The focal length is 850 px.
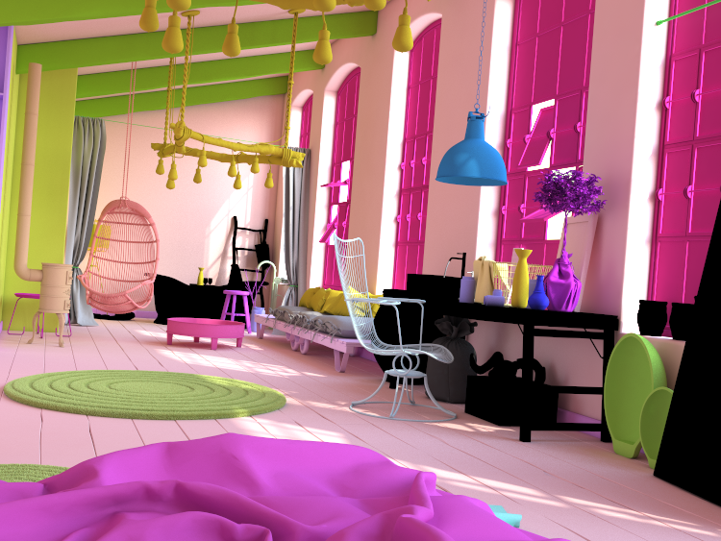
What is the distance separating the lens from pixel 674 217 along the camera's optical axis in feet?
17.9

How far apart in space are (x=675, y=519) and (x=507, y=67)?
15.7 ft

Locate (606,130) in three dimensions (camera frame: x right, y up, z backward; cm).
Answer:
(167, 95, -583)

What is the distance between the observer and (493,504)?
3.70 meters

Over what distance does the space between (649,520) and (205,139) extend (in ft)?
21.1

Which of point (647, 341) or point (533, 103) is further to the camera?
point (533, 103)

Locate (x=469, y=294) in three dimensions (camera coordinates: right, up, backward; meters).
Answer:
(0.82, -0.18, -6.43)

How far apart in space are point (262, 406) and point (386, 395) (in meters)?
1.54

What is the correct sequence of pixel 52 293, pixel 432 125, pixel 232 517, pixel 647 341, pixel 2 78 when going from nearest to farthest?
1. pixel 232 517
2. pixel 647 341
3. pixel 2 78
4. pixel 52 293
5. pixel 432 125

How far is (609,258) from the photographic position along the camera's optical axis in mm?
5682

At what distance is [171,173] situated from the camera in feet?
29.4

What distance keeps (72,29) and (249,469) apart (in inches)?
297

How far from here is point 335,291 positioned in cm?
970

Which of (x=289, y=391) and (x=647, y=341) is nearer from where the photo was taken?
(x=647, y=341)

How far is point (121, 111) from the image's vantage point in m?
13.1

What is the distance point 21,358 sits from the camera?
7331mm

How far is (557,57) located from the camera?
6875mm

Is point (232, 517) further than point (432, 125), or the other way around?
point (432, 125)

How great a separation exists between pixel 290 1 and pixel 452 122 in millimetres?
3791

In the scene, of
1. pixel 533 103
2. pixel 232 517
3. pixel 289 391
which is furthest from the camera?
pixel 533 103

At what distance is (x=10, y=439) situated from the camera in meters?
4.21

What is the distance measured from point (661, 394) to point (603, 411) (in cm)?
75

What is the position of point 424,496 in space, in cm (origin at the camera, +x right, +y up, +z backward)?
(15, -51, -194)
